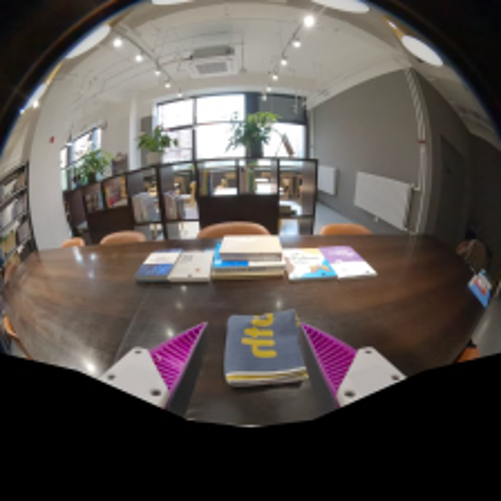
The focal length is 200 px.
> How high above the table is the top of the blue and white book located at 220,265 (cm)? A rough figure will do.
It reaches 6 centimeters.
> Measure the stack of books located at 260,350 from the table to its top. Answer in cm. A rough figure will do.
Its top is 5 centimeters up.
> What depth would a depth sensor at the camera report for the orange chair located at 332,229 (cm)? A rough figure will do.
That's 113 centimeters.
